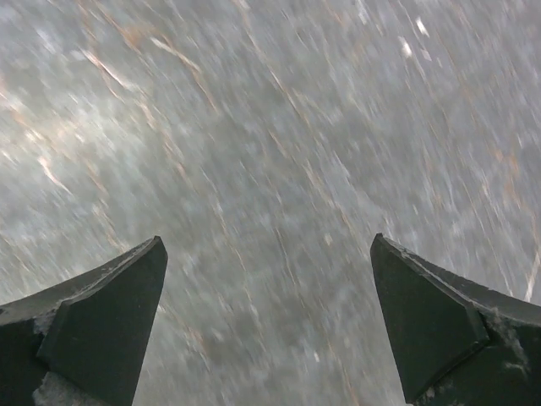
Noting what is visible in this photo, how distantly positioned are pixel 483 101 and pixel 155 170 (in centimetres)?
26.4

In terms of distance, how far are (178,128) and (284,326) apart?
145mm

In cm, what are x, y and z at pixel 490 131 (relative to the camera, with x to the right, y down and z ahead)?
(18.1, -5.9, 29.8)

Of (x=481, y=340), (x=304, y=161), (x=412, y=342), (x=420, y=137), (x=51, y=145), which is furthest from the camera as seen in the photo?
(x=420, y=137)

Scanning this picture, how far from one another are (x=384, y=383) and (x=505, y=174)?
195 mm

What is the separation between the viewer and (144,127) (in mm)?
224

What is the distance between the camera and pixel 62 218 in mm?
209

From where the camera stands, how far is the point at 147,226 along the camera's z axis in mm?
222

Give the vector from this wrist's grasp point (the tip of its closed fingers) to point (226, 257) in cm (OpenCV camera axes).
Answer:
(-2.7, 1.8, 8.4)

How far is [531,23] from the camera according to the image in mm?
317

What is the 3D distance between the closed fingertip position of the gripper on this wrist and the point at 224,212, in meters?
0.091

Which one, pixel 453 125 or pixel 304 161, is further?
pixel 453 125

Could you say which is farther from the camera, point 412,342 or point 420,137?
point 420,137

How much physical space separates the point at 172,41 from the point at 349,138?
13.5 cm

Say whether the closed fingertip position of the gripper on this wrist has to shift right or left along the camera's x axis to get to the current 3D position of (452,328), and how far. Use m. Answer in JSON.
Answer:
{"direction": "right", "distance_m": 0.042}

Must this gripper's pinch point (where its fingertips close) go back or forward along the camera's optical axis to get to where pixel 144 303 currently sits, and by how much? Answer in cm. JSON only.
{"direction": "back", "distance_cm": 2.5}

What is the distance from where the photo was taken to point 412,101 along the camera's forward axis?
27.8 cm

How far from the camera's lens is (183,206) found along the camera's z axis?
22.8 centimetres

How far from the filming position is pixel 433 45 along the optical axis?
0.287m

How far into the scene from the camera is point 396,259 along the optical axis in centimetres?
12.1

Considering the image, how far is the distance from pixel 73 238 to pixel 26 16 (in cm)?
13.1

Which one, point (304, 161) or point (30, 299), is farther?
point (304, 161)

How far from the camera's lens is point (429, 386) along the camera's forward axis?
95mm

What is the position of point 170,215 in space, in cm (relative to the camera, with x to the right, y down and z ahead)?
(-6.2, 0.8, 22.6)

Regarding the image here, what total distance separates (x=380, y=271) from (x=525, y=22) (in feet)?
1.026

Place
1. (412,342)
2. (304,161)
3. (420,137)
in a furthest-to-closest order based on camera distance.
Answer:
(420,137), (304,161), (412,342)

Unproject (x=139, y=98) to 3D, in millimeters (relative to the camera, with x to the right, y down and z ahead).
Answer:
(-81, -64, 224)
